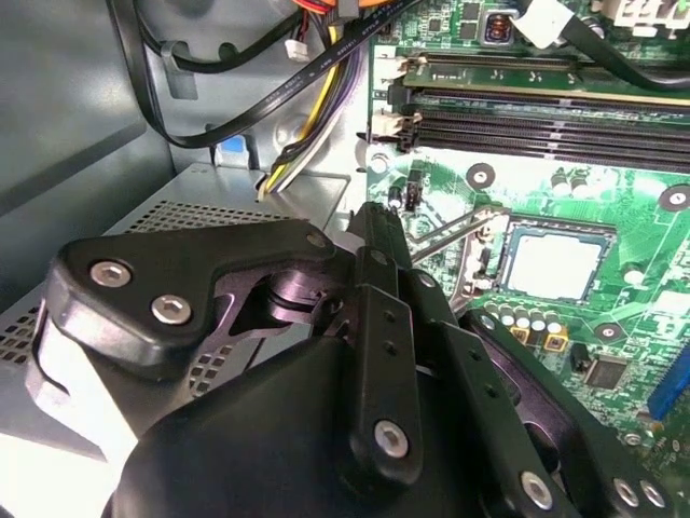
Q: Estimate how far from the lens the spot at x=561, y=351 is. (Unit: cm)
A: 22.5 cm
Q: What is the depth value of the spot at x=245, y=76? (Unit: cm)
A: 19.3 cm
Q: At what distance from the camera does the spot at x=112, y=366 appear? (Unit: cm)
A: 6.7 cm
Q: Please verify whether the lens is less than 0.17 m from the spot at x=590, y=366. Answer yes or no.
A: no
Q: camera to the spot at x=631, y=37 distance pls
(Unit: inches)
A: 5.5 in
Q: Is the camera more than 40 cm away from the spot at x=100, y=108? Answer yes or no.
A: no
